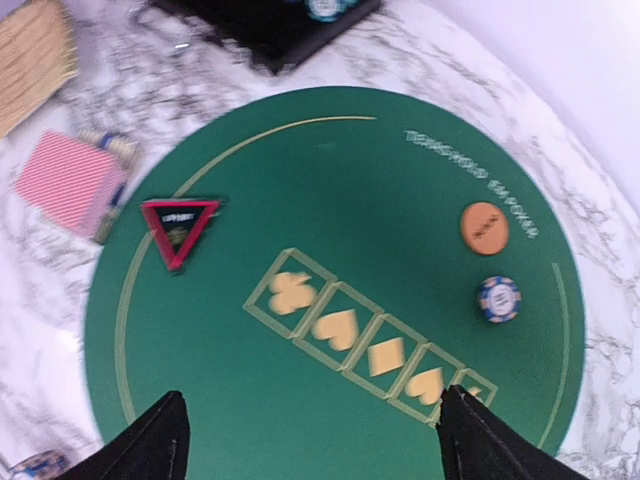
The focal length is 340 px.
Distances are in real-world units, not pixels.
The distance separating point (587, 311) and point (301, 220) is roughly 13.0 inches.
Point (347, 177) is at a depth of 11.2 inches.
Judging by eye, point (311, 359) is 9.8 inches from the camera.
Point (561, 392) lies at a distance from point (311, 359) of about 10.5 inches.
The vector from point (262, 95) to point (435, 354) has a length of 10.7 inches.
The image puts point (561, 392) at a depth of 10.5 inches.
